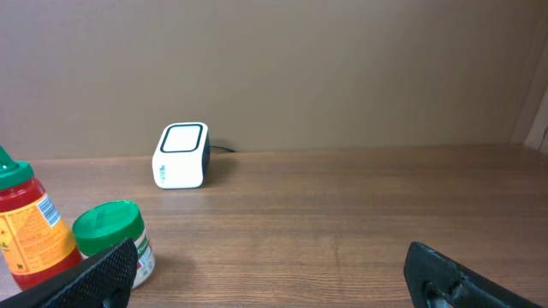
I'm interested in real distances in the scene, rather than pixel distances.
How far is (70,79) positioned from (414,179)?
2.370 ft

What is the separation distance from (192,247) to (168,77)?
372 millimetres

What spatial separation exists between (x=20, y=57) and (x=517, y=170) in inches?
39.75

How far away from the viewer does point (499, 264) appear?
32.2 centimetres

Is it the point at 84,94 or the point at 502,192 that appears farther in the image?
the point at 84,94

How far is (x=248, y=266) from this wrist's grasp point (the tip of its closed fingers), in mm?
263

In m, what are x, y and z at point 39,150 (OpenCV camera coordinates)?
(-0.555, -0.007, 0.659)

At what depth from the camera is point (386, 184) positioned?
493 millimetres

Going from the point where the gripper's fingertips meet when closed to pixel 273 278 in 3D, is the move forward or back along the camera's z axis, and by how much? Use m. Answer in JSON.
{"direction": "forward", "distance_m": 0.223}

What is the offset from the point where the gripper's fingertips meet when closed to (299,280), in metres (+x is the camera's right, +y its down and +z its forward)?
(0.032, 0.109, 0.219)

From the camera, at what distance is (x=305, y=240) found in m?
0.372

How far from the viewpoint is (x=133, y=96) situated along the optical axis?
1.965 feet

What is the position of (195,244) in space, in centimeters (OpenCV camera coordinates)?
(-10.2, 12.3, 37.4)

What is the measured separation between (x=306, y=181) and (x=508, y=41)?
18.96 inches

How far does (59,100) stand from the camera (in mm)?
605

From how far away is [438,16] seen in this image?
20.54 inches

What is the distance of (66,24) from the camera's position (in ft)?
1.768

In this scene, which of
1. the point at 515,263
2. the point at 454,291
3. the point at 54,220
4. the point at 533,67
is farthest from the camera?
the point at 533,67

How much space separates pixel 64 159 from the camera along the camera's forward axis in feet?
2.159

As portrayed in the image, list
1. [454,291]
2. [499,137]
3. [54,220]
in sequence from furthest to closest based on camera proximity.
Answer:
1. [499,137]
2. [54,220]
3. [454,291]

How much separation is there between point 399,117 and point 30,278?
2.144ft

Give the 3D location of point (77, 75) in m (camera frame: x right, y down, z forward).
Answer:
(-0.410, -0.164, 0.582)

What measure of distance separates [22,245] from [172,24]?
0.436 metres

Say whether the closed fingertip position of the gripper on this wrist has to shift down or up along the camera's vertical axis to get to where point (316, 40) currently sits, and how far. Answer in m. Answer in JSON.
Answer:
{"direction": "up", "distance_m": 0.256}

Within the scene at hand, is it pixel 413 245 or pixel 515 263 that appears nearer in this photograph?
pixel 413 245

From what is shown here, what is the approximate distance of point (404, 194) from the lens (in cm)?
46.0
